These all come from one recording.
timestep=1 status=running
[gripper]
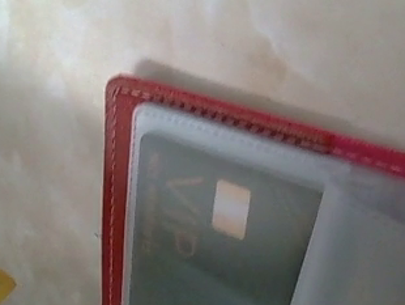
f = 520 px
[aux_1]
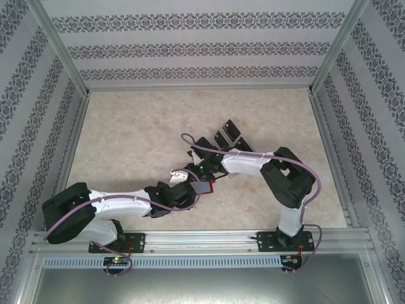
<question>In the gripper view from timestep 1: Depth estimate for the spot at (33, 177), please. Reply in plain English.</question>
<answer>The camera depth at the spot at (33, 177) is 0.168 meters.</answer>
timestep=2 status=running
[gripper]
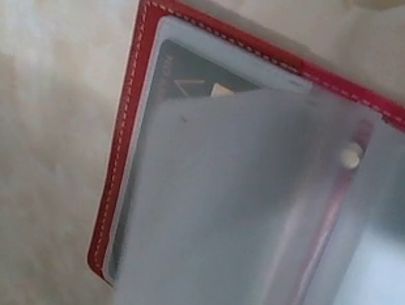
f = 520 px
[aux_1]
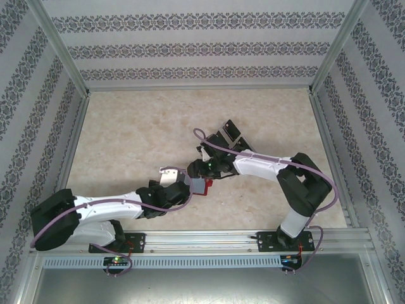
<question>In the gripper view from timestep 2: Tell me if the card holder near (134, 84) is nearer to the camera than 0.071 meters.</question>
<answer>No.</answer>
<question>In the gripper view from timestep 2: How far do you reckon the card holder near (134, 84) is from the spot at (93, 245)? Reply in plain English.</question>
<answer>distance from the card holder near (134, 84) to the spot at (93, 245) is roughly 0.069 meters</answer>
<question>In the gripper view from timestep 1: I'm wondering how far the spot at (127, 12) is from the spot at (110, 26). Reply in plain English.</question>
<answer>Measured in 3D, the distance from the spot at (110, 26) to the spot at (127, 12) is 0.007 meters.</answer>
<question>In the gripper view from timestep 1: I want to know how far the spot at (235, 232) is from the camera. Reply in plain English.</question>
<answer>In camera coordinates, the spot at (235, 232) has a depth of 0.113 meters.</answer>
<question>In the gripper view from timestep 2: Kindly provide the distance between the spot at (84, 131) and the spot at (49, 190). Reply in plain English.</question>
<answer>Between the spot at (84, 131) and the spot at (49, 190), the distance is 0.038 meters.</answer>
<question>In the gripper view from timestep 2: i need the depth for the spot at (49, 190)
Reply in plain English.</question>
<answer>From the lens, the spot at (49, 190) is about 0.223 meters away.</answer>
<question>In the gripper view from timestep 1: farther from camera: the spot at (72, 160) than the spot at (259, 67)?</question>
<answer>Yes.</answer>
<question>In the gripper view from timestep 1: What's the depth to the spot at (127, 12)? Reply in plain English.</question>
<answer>The spot at (127, 12) has a depth from the camera of 0.129 meters.</answer>
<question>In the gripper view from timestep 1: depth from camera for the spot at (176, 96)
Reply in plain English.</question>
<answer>The spot at (176, 96) lies at roughly 0.120 meters from the camera.</answer>
